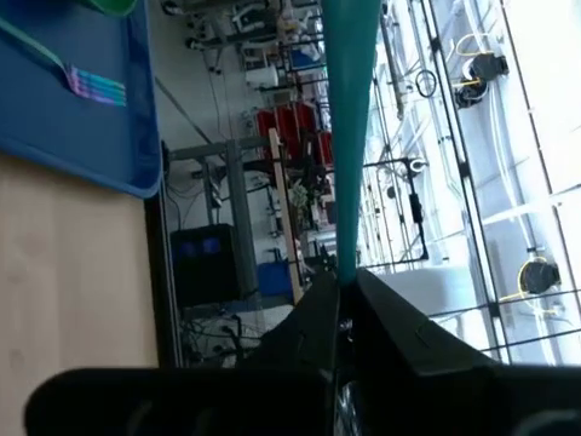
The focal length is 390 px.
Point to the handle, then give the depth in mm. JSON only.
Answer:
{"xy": [344, 145], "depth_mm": 79}

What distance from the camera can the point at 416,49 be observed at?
447.1 centimetres

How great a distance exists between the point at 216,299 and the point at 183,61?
2.280 meters

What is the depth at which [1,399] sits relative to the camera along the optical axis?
235mm

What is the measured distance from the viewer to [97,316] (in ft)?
1.118

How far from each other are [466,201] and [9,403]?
4.434 meters

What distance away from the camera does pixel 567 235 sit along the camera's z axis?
330.4 centimetres

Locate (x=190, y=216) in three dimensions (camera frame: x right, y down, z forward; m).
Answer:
(-0.860, -0.016, 3.398)

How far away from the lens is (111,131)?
412 mm

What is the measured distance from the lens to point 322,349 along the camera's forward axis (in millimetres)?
63

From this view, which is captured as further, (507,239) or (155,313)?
(507,239)

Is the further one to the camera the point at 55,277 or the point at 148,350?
the point at 148,350

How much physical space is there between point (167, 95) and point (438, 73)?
2.953m

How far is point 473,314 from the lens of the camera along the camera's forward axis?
396.6 cm

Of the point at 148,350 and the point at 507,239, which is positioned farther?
the point at 507,239

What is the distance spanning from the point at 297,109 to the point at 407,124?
1477mm

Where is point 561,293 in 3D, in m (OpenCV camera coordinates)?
(2.344, 0.655, 3.289)

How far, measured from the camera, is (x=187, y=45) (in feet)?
12.473
